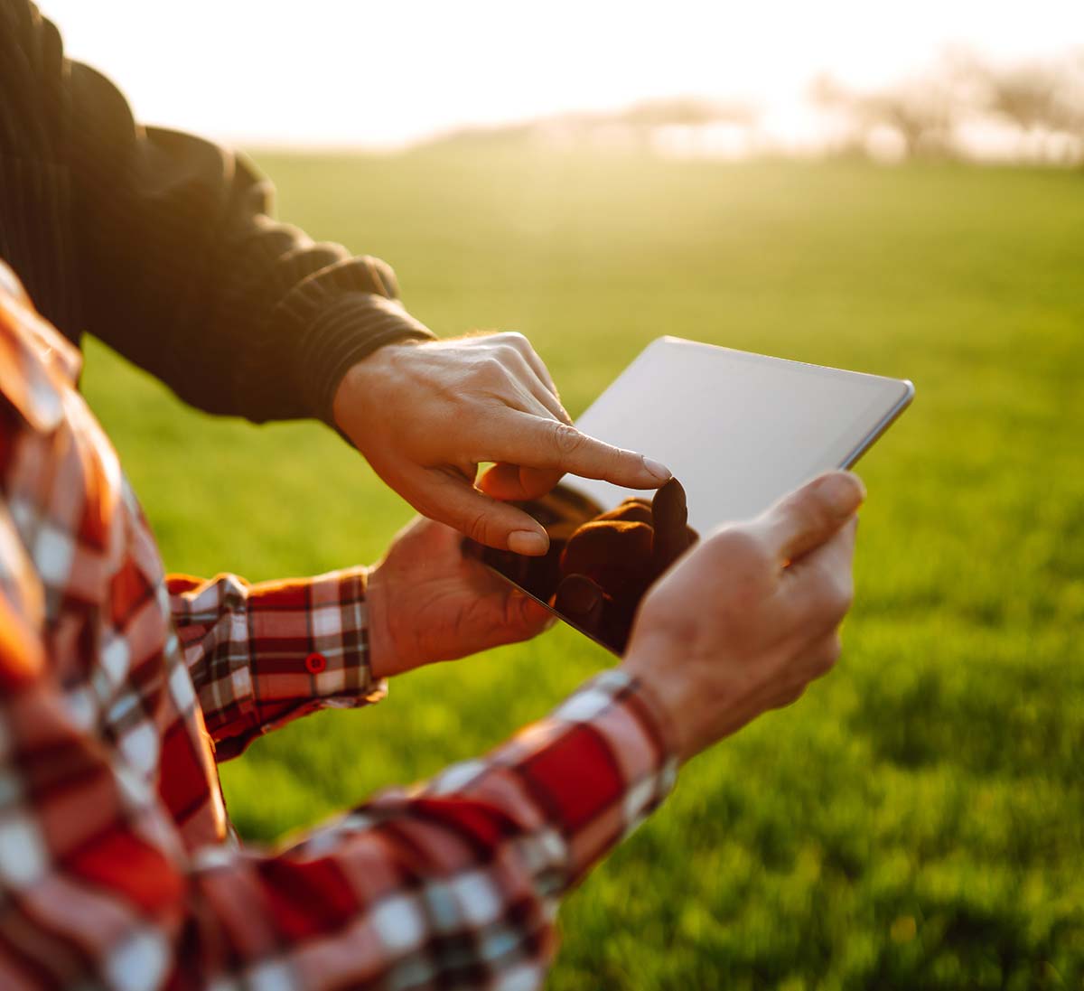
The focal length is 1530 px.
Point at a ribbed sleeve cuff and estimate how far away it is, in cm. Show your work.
Location: (349, 342)
Opposite edges: (302, 387), (396, 299)
Size in the image = √((396 − 302)² + (387 − 299)²) = 129 px
True size ≈ 7.5 cm
Depth = focal length × true size ÷ size in the image = 1530 × 7.5 ÷ 129 = 89.0 cm
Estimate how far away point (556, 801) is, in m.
0.581
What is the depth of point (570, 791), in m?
0.584
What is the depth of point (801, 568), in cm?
67.0
